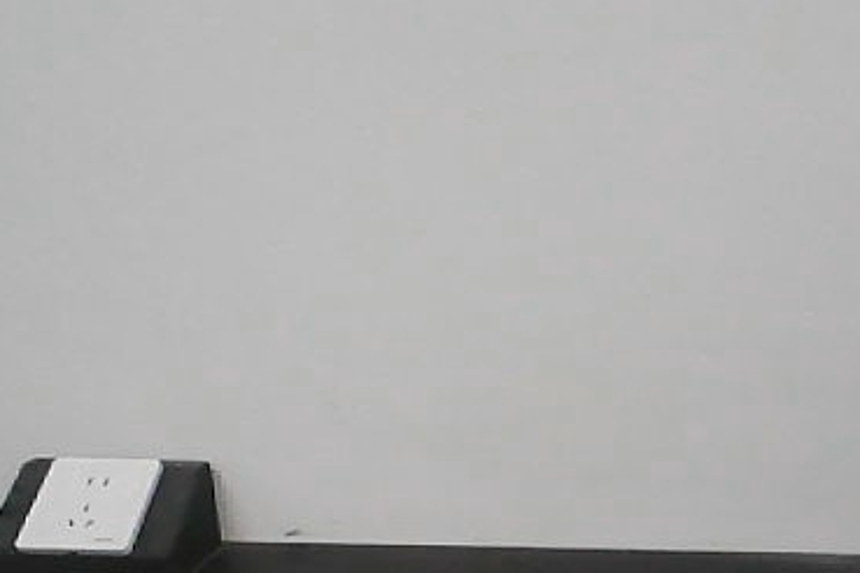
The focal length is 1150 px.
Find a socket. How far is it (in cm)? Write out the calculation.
Pixel: (92, 501)
Edges: (34, 504), (148, 507)
Size in the image = sqrt((148 - 34)**2 + (507 - 504)**2) = 114 px
Real size ~ 8.7 cm
Depth = focal length * real size / size in the image = 1150 * 8.7 / 114 = 87.8 cm
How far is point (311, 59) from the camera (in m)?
0.80
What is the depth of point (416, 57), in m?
0.79
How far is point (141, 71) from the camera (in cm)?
80.7
